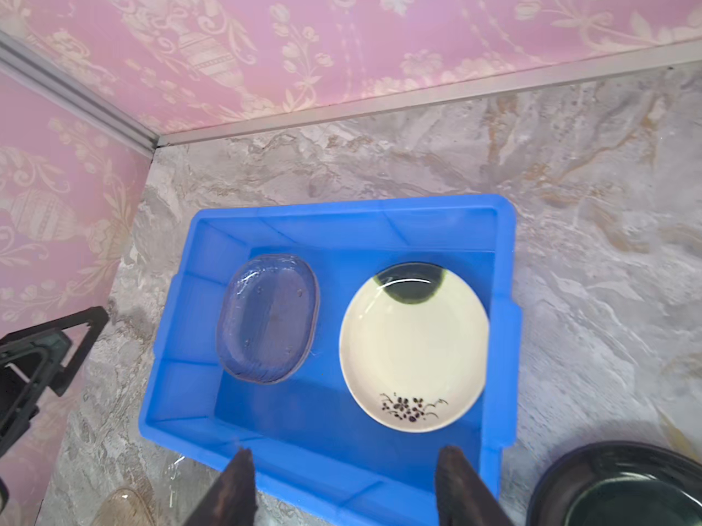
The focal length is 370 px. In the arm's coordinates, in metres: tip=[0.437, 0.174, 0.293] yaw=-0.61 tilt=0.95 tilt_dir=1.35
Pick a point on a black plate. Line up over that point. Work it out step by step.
Black plate: pixel (659, 524)
Where the gripper would land: (491, 437)
Error right in the image ~ 0.104 m
Error up in the image ~ -0.049 m
Image right, in the arm's axes = (cos(yaw), sin(yaw)) = (cos(-0.61), sin(-0.61)) = (0.820, -0.573)
Image up, in the arm's axes = (-sin(yaw), cos(yaw)) = (0.573, 0.820)
Move = error right * image right + error up * image up = 0.104 * (0.820, -0.573) + (-0.049) * (0.573, 0.820) = (0.057, -0.100) m
Target = tip + move = (0.437, 0.174) + (0.057, -0.100) = (0.494, 0.074) m
Distance to move = sqrt(0.057**2 + (-0.100)**2) = 0.115 m
Lined up to begin with (within 0.02 m)? 0.115 >= 0.02, so no
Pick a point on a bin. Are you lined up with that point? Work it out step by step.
Bin: pixel (507, 255)
Where the gripper would land: (491, 437)
Error right in the image ~ 0.039 m
Error up in the image ~ 0.115 m
Image right, in the arm's axes = (cos(yaw), sin(yaw)) = (cos(-0.61), sin(-0.61)) = (0.820, -0.573)
Image up, in the arm's axes = (-sin(yaw), cos(yaw)) = (0.573, 0.820)
Move = error right * image right + error up * image up = 0.039 * (0.820, -0.573) + 0.115 * (0.573, 0.820) = (0.098, 0.072) m
Target = tip + move = (0.437, 0.174) + (0.098, 0.072) = (0.535, 0.246) m
Distance to move = sqrt(0.098**2 + 0.072**2) = 0.122 m
Lined up (within 0.02 m)? 0.122 >= 0.02, so no
